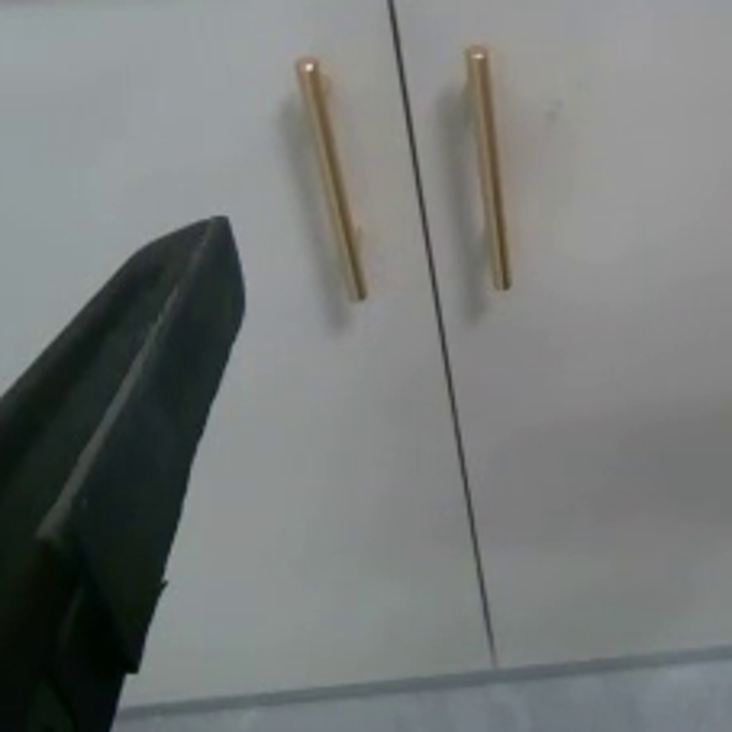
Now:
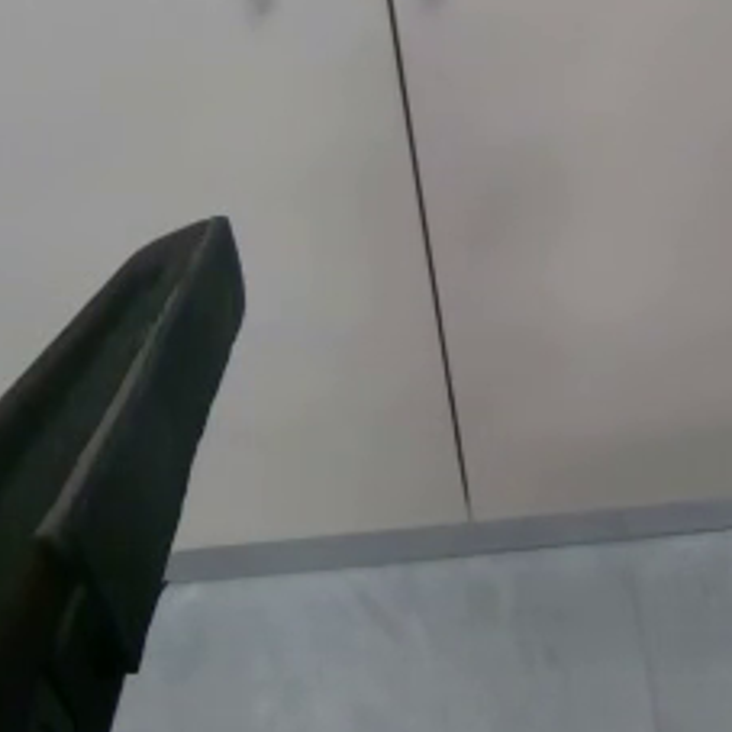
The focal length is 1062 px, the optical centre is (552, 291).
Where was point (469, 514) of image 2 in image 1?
[492, 660]
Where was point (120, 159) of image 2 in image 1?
[220, 430]
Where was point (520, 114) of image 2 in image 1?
[542, 389]
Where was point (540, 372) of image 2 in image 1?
[555, 559]
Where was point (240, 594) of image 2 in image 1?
[294, 714]
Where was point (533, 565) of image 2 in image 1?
[547, 687]
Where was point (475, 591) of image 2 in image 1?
[497, 712]
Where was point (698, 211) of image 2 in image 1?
[687, 447]
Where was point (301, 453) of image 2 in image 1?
[354, 621]
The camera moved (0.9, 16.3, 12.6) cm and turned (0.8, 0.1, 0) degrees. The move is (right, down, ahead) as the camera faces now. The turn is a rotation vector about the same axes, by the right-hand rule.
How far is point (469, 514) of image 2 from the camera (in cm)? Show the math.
In image 1: (492, 660)
Lens distortion: small
With the camera's turn undone = (492, 660) rotated by (-0.8, -0.1, 0) degrees = (490, 677)
Shift in y = 677 − 514 = 163 px
Pixels from centre = 677 − 291 = 386 px
Depth = (focal length × move down − pixels from centre × move ahead) / shift = (1062 × 16.3 − 386 × 12.6) / 163 = (17310.6 − 4863.6) / 163 = 12447 / 163 = 76.4 cm
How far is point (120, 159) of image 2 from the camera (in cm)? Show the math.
In image 1: (220, 430)
Lens distortion: small
With the camera's turn undone = (220, 430) rotated by (-0.8, -0.1, 0) degrees = (217, 445)
Shift in y = 445 − 159 = 286 px
Pixels from centre = 445 − 291 = 154 px
Depth = (focal length × move down − pixels from centre × move ahead) / shift = (1062 × 16.3 − 154 × 12.6) / 286 = (17310.6 − 1940.4) / 286 = 15370.2 / 286 = 53.7 cm
